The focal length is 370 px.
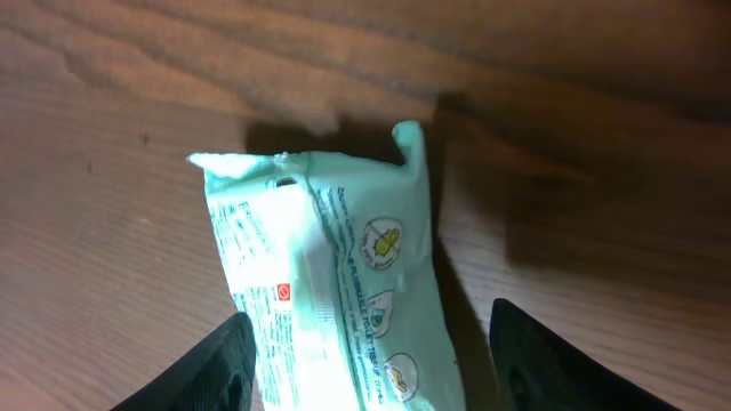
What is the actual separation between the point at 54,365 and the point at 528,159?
25.5 cm

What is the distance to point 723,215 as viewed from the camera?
3.64 inches

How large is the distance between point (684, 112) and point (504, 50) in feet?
0.154

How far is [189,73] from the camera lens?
0.139 meters

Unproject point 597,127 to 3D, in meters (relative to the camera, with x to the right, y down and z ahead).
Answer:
(0.063, -0.020, 0.098)

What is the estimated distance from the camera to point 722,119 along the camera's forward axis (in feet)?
0.294

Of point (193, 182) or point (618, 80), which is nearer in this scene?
point (618, 80)

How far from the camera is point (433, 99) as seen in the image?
11.1 centimetres

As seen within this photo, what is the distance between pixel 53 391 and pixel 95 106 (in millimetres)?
163

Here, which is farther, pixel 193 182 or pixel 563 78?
pixel 193 182

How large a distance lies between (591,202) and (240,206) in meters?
0.099

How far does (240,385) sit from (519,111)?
0.330 feet

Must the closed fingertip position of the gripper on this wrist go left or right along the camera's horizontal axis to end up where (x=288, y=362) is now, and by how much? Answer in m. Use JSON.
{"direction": "left", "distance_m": 0.021}

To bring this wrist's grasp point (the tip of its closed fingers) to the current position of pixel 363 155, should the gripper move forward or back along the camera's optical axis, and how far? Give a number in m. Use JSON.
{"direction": "forward", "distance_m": 0.026}

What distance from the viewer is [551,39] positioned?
0.099 meters

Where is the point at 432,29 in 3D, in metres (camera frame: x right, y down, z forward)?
(0.020, -0.051, 0.108)

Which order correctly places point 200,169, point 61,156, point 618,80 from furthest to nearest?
point 61,156, point 200,169, point 618,80

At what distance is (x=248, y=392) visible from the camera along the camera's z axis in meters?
0.088

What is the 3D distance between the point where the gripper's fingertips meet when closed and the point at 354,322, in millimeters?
5

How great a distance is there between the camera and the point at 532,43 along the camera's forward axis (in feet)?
0.329

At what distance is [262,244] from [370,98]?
56mm

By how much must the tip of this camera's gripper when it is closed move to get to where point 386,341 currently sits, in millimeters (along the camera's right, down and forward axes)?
(7, 1, 2)

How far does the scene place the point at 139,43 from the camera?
5.69 inches

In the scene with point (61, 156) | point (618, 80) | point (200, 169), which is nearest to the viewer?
point (618, 80)

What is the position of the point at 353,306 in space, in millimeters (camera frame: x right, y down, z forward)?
(-2, 27, 96)

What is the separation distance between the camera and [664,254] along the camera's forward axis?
0.321 ft
